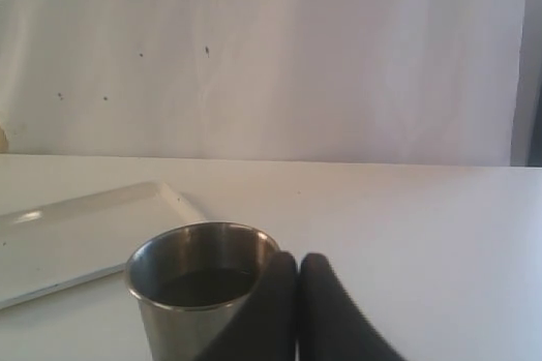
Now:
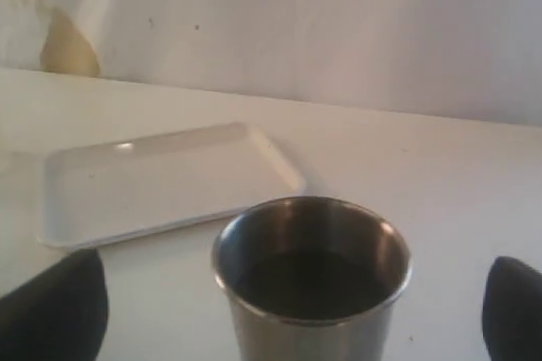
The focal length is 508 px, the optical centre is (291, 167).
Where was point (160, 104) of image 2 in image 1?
[71, 172]
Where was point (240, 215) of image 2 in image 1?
[148, 242]
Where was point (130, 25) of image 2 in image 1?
[38, 100]
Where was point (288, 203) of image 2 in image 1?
[187, 230]
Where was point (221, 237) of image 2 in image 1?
[133, 259]
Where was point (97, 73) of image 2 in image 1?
[5, 148]
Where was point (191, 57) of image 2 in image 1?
[100, 126]
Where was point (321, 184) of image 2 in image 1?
hidden
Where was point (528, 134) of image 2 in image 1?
[400, 173]
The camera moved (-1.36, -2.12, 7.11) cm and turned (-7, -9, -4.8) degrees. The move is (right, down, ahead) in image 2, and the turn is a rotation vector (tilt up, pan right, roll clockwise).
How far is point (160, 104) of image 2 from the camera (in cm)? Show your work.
Match in image 1: (71, 172)
Lens distortion: small
With the camera's turn undone = (71, 172) rotated by (7, 9, 4.8) degrees = (162, 97)
Shift in y = 97 - 104 = -7 px, too small to triangulate
Depth by eye: about 70.6 cm
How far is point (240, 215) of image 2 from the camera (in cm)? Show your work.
Match in image 1: (148, 242)
Lens distortion: small
With the camera's turn undone = (148, 242) rotated by (7, 9, 4.8) degrees = (229, 170)
Shift in y = 170 - 215 = -45 px
Pixels from centre = 170 - 167 = 3 px
Depth = (focal length * move down - pixels from centre * move ahead) / shift = (508 * (-2.12) - 3 * 7.11) / (-45) = (-1076.96 - 21.33) / (-45) = -1098.29 / (-45) = 24.4 cm
